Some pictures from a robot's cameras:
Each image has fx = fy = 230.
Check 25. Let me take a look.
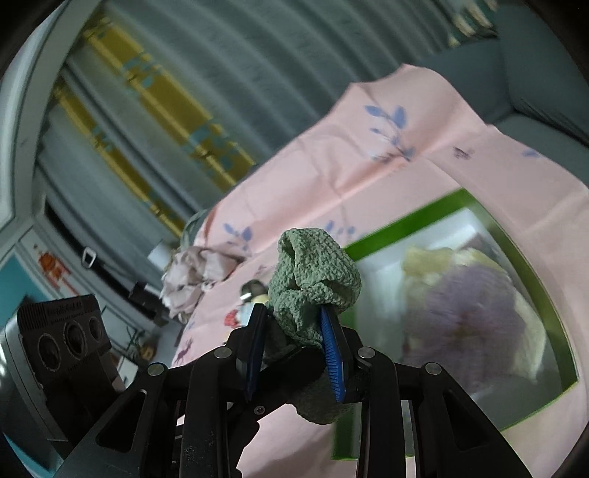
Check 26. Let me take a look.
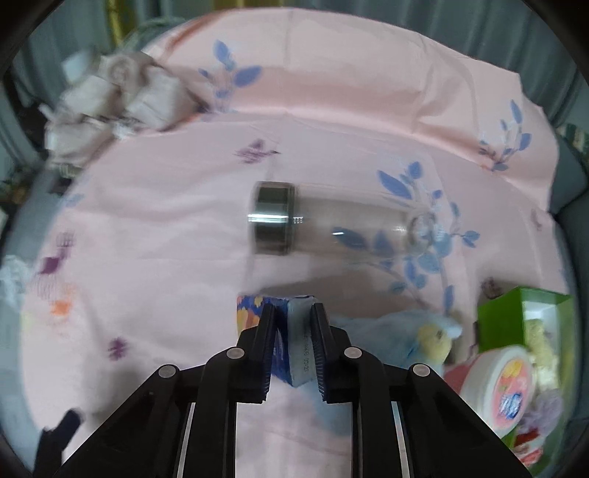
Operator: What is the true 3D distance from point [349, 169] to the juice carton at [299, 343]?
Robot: ~228 mm.
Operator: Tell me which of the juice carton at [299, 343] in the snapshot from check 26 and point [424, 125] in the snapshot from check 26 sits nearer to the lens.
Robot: The juice carton at [299, 343] in the snapshot from check 26.
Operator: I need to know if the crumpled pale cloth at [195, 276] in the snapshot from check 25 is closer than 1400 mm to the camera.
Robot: Yep.
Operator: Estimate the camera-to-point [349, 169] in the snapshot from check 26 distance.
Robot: ~270 mm.
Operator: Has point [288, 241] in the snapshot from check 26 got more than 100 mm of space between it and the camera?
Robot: Yep.
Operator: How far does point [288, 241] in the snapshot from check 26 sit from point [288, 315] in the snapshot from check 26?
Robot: ~95 mm.
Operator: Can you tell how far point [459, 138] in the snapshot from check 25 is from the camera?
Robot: ~394 mm.
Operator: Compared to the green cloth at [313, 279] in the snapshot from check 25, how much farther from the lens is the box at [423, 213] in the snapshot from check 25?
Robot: ~148 mm.
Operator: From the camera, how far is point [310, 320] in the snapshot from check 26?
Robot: ~111 mm.
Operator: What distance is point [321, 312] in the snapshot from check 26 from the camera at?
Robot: ~108 mm.
